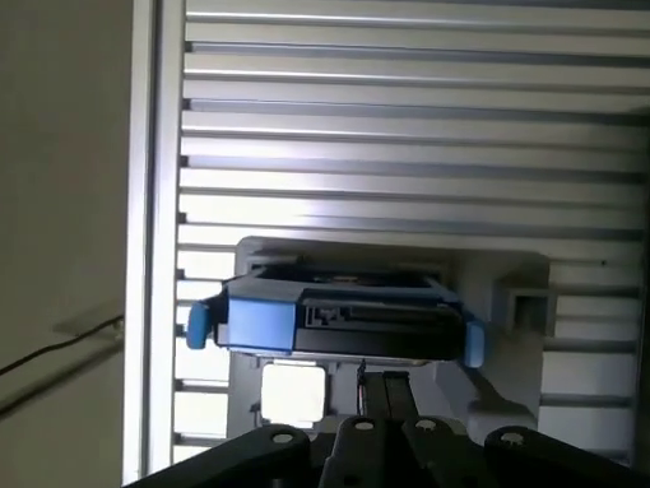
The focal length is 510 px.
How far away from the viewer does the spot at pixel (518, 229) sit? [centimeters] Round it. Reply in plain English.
Approximately 35 cm.
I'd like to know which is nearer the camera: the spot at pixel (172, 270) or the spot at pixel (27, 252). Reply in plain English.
The spot at pixel (172, 270) is nearer.
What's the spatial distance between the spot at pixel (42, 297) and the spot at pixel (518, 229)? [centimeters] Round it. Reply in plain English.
118 cm or so.
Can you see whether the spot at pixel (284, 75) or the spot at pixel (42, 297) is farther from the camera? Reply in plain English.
That's the spot at pixel (42, 297).
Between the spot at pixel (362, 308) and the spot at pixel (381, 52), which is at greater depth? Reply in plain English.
the spot at pixel (381, 52)
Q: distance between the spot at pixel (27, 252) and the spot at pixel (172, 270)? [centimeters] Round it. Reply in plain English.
Approximately 103 cm.
